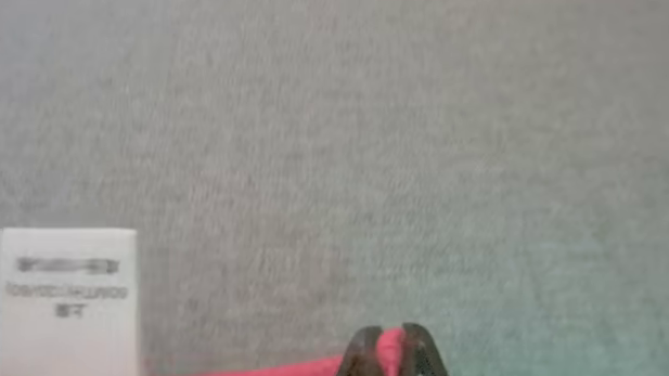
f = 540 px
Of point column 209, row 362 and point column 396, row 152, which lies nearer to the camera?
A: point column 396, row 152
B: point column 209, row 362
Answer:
B
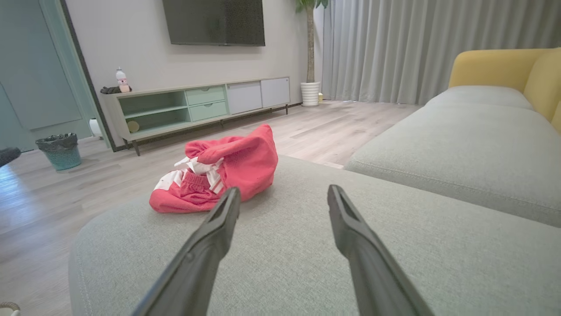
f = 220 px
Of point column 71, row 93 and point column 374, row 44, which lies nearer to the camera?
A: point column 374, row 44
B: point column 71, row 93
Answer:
B
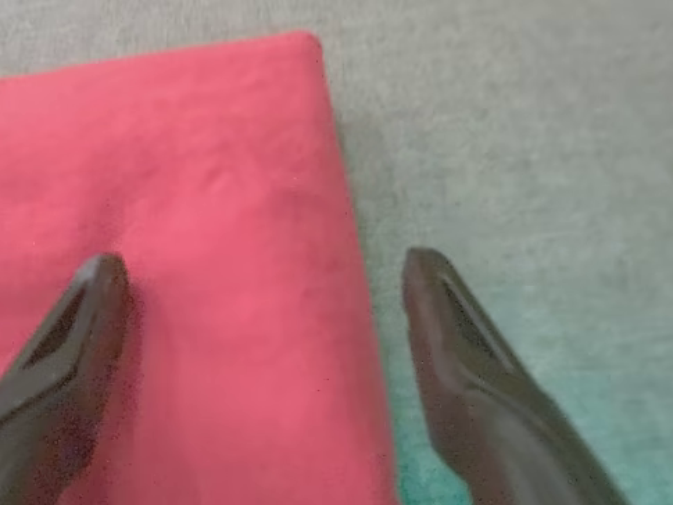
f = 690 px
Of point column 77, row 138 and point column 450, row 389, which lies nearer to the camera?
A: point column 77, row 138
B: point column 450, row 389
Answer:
B
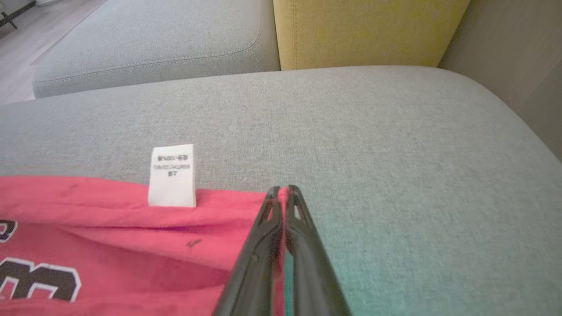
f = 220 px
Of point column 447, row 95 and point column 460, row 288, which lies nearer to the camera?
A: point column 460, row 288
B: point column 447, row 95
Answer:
A
